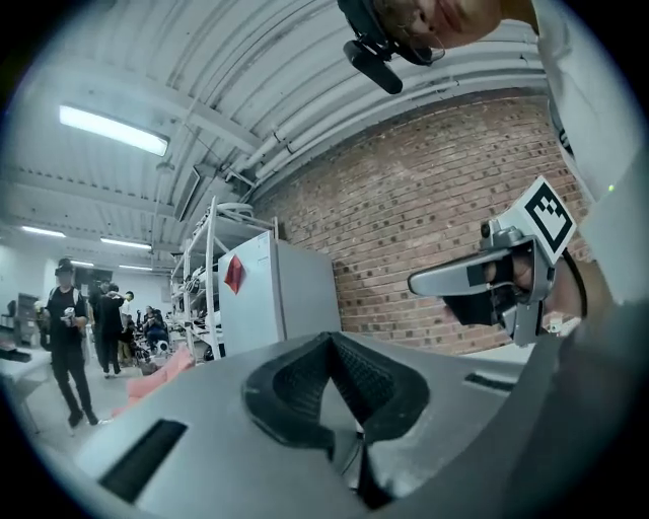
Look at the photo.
Prompt: Estimate the camera's range to the spot at (227, 278).
(A) 68 centimeters (B) 37 centimeters
Response: (A) 68 centimeters

Prompt: Checking: how far is the spot at (225, 267) from my camera right now?
(A) 119 centimeters (B) 77 centimeters
Response: (B) 77 centimeters

Prompt: Find the distance between the spot at (313, 243) and the camera.
(A) 125 centimeters (B) 85 centimeters
Response: (A) 125 centimeters

Prompt: What's the distance to the spot at (332, 256) from the camera position?
(A) 76 centimeters (B) 51 centimeters (C) 170 centimeters (D) 114 centimeters
Response: (D) 114 centimeters

Prompt: Given the spot at (198, 162) and the spot at (368, 289), return the one farther from the camera.
(A) the spot at (198, 162) (B) the spot at (368, 289)
Response: (A) the spot at (198, 162)

Prompt: Range to the spot at (418, 275)?
(A) 40 centimeters (B) 24 centimeters (C) 14 centimeters
Response: (C) 14 centimeters

Prompt: Distance from the spot at (332, 256) to the spot at (225, 267)?
(A) 36 centimeters (B) 72 centimeters
Response: (B) 72 centimeters

Prompt: So how far is the spot at (313, 243) from the spot at (227, 278)?
(A) 72 centimeters (B) 137 centimeters (C) 261 centimeters (D) 496 centimeters
Response: (A) 72 centimeters

